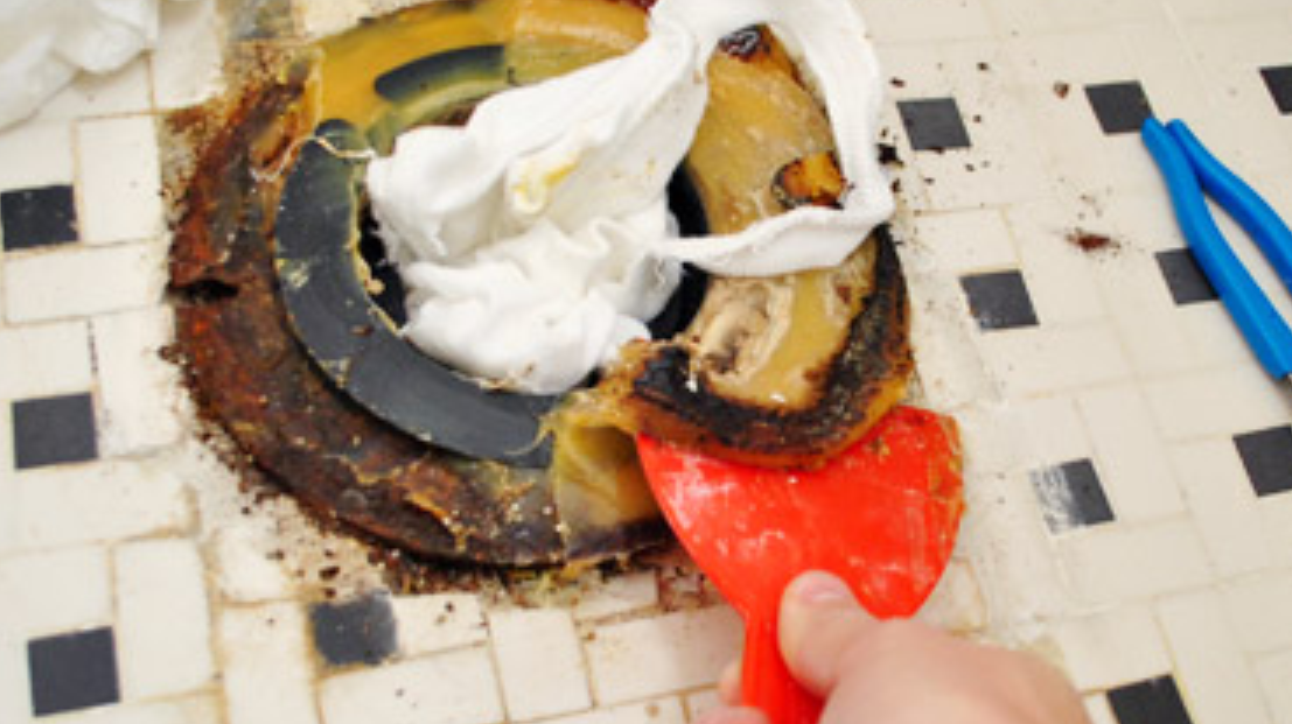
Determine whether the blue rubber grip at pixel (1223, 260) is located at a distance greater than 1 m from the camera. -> no
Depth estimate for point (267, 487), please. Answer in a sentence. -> Point (267, 487) sits 0.659 m from the camera.
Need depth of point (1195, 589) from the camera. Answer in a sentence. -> From where the picture was taken, point (1195, 589) is about 0.701 m away.
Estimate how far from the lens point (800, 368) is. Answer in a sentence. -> The z-distance from the camera to point (800, 368) is 0.689 m.
